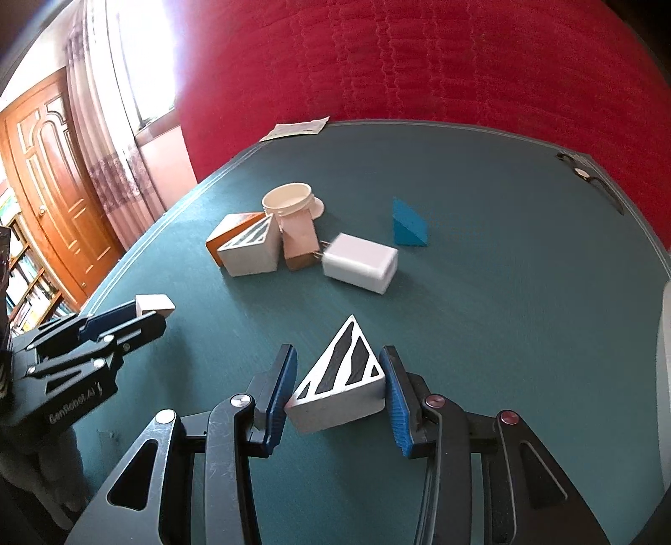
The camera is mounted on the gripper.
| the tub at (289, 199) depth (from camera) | 24.4 centimeters |
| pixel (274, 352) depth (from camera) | 15.2 centimeters |
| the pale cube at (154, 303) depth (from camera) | 15.6 centimeters |
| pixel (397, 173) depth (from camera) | 28.4 centimeters |
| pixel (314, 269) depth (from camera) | 19.5 centimeters |
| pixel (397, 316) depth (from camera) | 15.6 centimeters |
